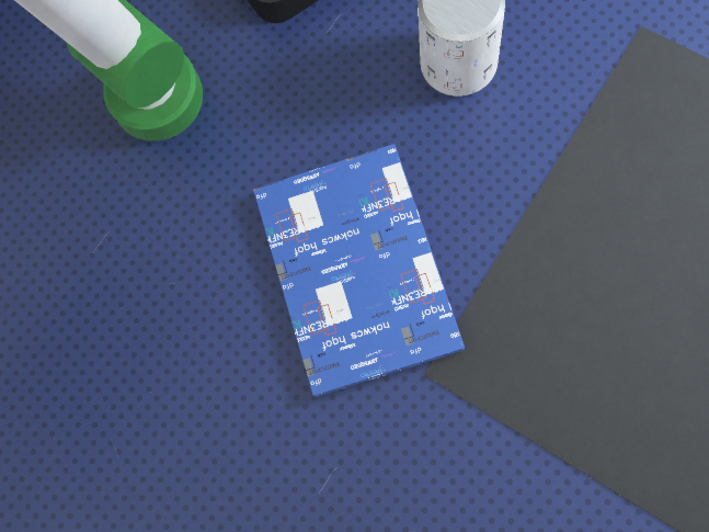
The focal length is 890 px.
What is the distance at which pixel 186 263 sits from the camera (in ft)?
2.76

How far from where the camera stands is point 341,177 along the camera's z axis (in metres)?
0.83

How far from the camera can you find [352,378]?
0.78m

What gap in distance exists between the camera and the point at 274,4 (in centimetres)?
87.0

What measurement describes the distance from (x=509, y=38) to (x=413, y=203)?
19.6cm

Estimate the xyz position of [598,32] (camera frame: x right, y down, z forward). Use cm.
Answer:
(23.5, -22.4, 86.6)

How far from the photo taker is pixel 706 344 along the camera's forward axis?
0.77 m

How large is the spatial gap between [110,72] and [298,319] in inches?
10.61

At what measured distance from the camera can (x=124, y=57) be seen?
757 mm

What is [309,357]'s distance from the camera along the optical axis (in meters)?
0.79

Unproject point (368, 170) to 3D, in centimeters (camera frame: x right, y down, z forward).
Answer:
(1.3, -8.9, 83.3)

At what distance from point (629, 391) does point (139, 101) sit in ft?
1.64

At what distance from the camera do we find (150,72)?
780 mm

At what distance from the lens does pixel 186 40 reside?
2.971ft

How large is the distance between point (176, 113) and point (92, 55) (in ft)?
0.40

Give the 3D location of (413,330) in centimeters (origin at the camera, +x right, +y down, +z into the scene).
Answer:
(5.2, 5.7, 78.7)
